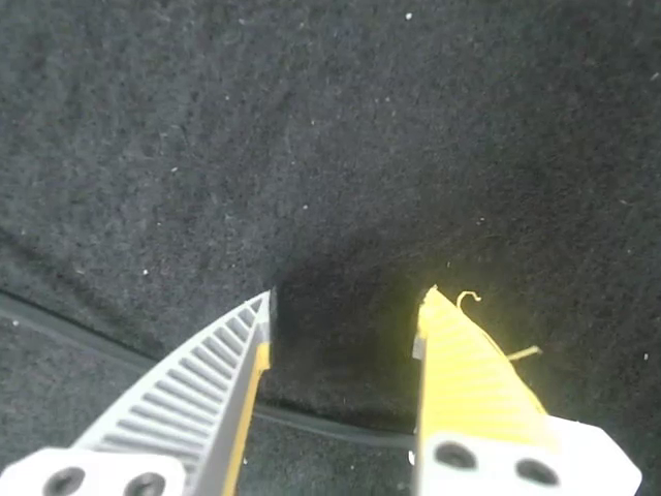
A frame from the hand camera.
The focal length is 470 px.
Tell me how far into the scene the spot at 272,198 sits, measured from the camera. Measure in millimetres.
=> 119mm.
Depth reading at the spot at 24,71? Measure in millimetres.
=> 110mm.
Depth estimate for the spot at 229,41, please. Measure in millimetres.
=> 110mm.
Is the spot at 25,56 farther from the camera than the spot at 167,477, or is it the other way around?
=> The spot at 25,56.
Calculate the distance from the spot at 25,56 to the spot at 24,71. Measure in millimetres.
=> 4mm.
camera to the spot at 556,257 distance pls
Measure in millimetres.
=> 126mm.
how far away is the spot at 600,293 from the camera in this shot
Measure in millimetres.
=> 129mm.
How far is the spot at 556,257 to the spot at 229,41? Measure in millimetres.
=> 99mm.
